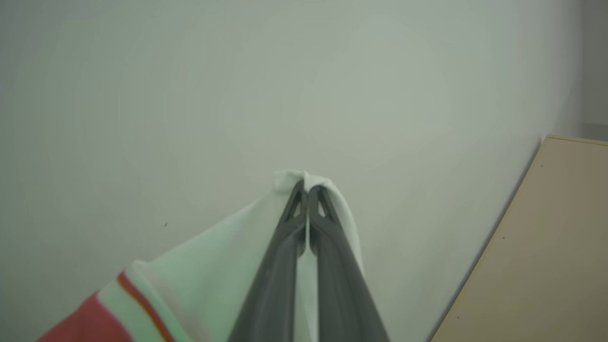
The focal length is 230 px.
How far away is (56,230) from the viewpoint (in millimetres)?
365

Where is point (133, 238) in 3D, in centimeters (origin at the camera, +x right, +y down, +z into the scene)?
(-32.9, 10.8, 43.1)

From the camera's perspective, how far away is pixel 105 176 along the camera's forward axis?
39.0 centimetres

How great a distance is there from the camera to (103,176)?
0.389m

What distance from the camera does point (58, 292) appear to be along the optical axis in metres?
0.377

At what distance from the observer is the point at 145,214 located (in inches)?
16.93

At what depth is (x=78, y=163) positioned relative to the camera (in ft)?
1.203

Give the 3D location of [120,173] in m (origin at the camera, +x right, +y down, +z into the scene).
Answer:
(-0.328, -0.017, 0.399)

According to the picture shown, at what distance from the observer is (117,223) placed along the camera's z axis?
41.3 centimetres

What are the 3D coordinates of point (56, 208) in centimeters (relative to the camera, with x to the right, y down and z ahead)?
(-41.3, 4.4, 36.0)

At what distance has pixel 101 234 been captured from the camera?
1.321 feet

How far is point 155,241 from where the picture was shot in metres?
0.449
